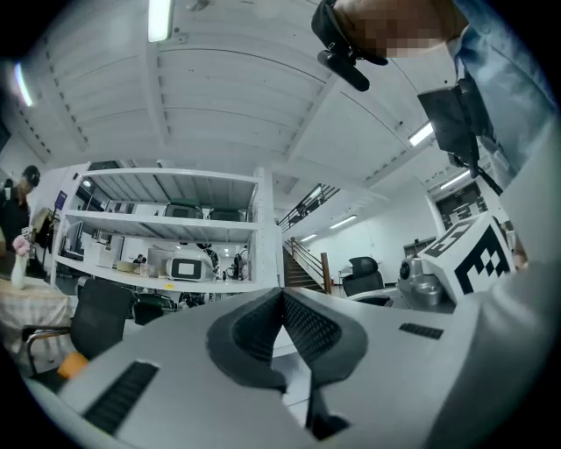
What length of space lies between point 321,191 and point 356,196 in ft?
4.235

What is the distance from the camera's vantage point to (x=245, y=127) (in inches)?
59.30

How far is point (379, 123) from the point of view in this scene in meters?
1.335

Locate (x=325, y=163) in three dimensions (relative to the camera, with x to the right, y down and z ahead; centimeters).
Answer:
(82.4, -111.2, 219.9)

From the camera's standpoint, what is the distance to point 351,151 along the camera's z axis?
1.905 metres

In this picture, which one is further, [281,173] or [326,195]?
[326,195]

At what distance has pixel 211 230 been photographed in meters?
0.994

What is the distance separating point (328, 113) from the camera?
1.326 meters

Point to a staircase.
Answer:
(302,273)

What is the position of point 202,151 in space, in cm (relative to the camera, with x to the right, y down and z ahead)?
(-115.0, -109.3, 164.8)

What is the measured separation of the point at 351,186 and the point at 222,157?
2.444 meters

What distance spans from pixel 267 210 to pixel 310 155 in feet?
4.193

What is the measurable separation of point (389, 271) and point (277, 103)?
4352 millimetres

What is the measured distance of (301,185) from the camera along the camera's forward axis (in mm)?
4767

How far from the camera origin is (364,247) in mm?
3692

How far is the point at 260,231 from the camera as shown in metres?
0.935

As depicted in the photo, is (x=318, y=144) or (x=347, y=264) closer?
(x=318, y=144)
